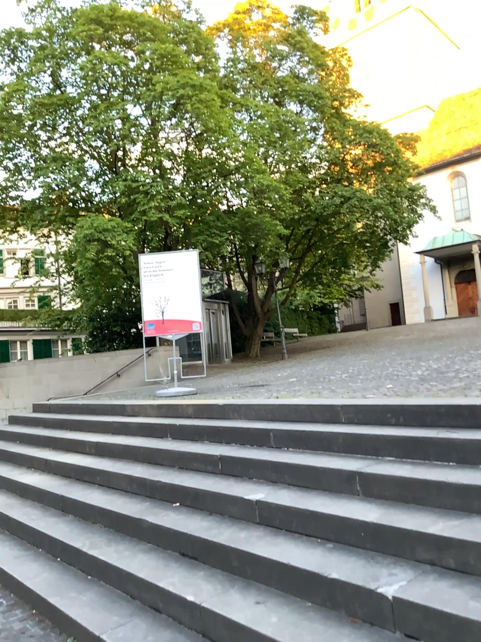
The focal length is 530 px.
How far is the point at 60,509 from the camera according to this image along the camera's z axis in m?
4.40

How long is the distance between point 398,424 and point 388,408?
0.15m

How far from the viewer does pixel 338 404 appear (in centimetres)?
389

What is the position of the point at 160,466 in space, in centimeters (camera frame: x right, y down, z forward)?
(-65, 126, 438)

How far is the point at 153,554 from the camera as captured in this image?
3.30m

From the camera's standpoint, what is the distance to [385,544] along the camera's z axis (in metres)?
2.53

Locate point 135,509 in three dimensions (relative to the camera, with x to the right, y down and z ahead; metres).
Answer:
(-0.76, 1.43, 3.89)

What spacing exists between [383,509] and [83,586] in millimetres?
1929

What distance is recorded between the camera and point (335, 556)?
8.36ft

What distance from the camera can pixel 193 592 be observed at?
2689 mm

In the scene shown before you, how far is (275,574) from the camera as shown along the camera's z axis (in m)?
2.63

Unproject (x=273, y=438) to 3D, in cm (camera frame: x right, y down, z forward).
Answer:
(25, 94, 402)

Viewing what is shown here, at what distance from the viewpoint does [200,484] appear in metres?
3.75

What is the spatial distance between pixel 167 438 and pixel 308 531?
2.19m

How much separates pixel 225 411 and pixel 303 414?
872 millimetres

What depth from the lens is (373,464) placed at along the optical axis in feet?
10.3
